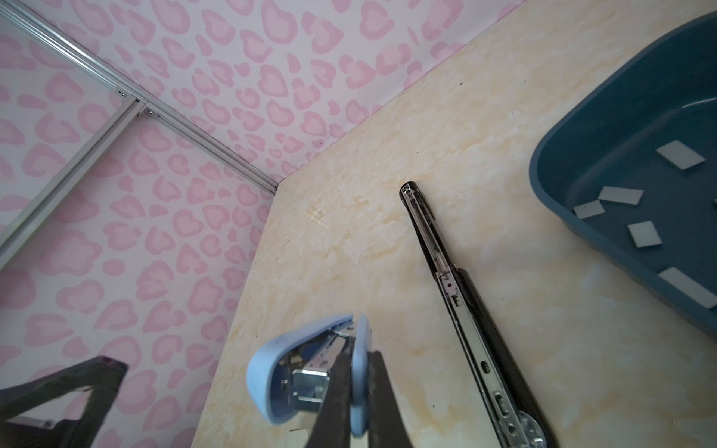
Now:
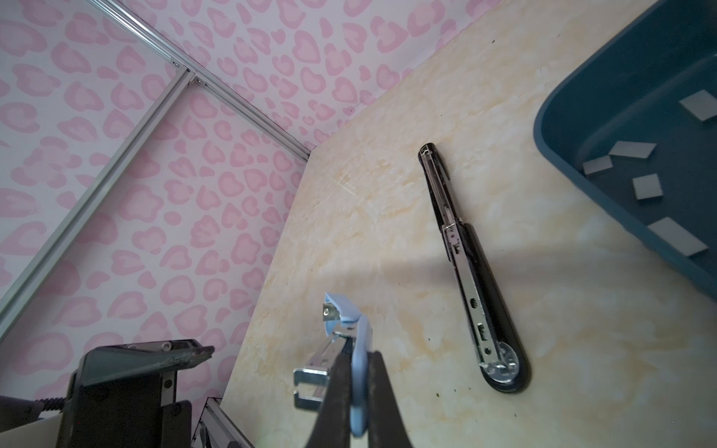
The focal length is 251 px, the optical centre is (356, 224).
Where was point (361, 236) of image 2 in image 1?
[341, 280]
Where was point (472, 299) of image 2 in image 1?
[482, 362]
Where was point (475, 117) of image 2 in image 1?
[453, 155]
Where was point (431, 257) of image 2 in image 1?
[424, 305]
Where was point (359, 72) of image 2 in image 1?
[328, 106]
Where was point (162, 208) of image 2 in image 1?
[100, 256]
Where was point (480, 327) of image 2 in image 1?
[497, 397]
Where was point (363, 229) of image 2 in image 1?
[344, 272]
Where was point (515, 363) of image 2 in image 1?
[541, 438]
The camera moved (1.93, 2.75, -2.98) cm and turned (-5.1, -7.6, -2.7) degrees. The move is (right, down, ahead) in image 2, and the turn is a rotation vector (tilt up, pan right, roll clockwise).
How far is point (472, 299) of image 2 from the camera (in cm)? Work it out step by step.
In image 1: (482, 362)
Lens distortion: small, but non-square pixels can throw off triangulation
Estimated depth ≈ 22.2 cm
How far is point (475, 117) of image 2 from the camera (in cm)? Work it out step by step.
In image 1: (453, 155)
Lens distortion: small
Corrected for the turn = (453, 155) rotated by (5.1, 7.6, 2.7) degrees = (501, 131)
Parallax in x = 501 - 475 = 26 px
Pixels from centre = 501 - 356 = 145 px
Depth = (focal length · move right - pixels from centre · move ahead) / parallax = (251 · 1.93 - 145 · (-2.98)) / 26 = (484.43 - (-432.1)) / 26 = 916.53 / 26 = 35.3 cm
